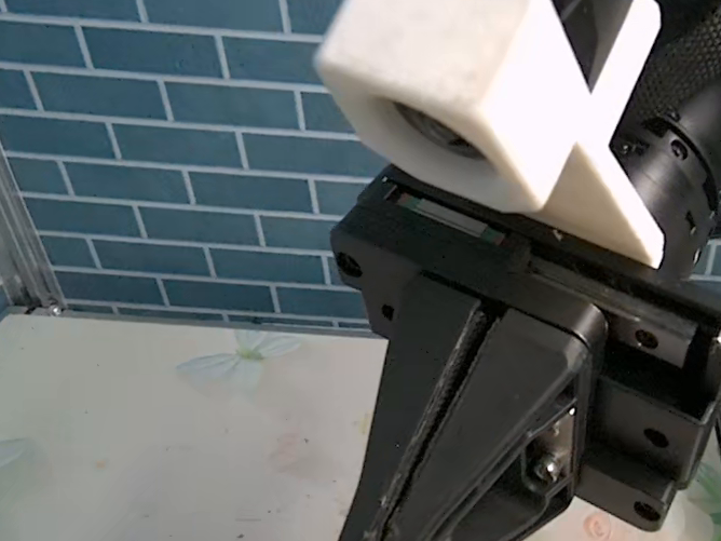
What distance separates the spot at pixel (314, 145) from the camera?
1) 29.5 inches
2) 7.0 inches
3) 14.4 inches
1
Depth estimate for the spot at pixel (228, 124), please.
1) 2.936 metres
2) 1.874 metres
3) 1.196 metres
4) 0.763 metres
4
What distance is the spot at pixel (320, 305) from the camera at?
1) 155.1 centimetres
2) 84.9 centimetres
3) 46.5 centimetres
2
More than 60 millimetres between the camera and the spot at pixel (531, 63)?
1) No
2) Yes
2
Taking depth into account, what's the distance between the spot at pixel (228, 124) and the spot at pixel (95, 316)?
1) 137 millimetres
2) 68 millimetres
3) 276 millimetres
3
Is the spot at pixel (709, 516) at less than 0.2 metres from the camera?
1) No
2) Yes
1
